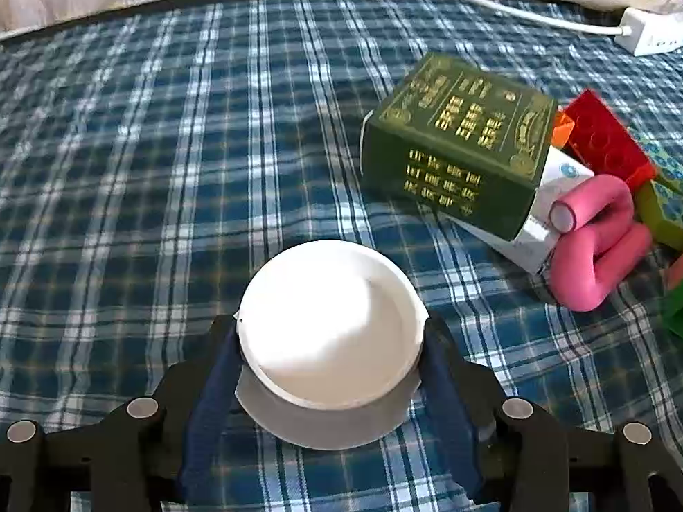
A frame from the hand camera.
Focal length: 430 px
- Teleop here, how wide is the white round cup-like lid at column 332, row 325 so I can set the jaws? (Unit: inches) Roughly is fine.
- 2in.
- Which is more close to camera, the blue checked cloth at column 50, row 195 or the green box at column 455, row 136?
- The green box.
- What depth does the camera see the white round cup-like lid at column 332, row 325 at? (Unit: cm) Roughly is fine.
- 11cm.
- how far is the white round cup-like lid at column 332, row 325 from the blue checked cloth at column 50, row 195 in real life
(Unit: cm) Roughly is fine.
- 17cm.
